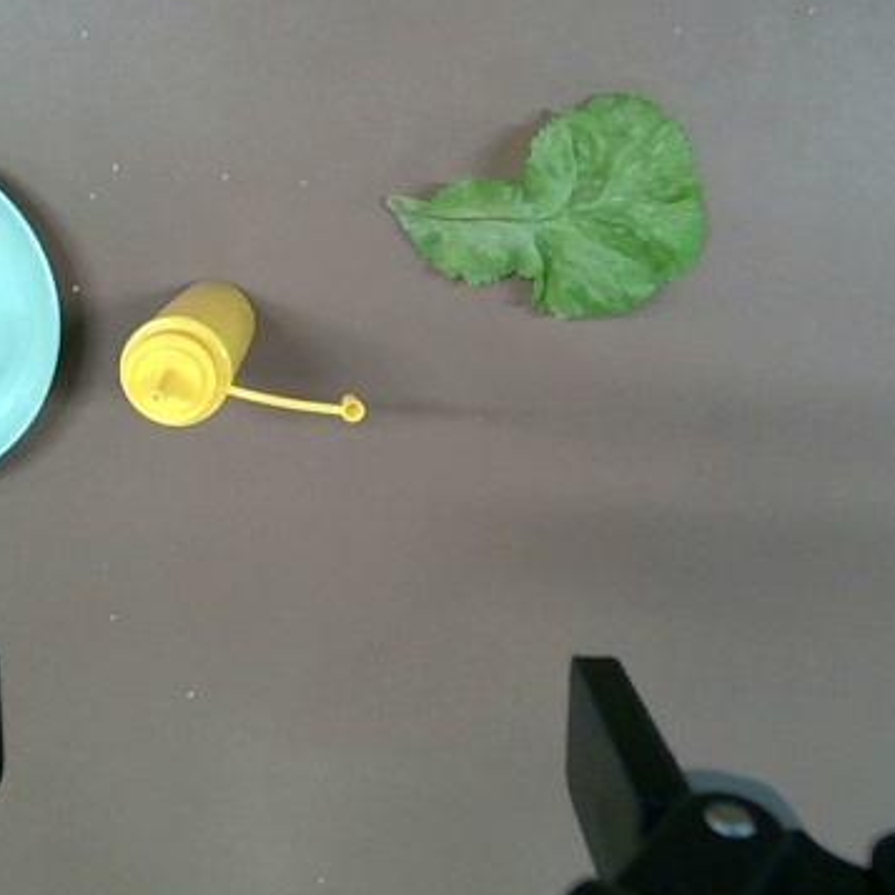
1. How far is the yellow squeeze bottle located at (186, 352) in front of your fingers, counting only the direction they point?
Around 24.3cm
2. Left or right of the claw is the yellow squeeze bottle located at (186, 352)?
Left
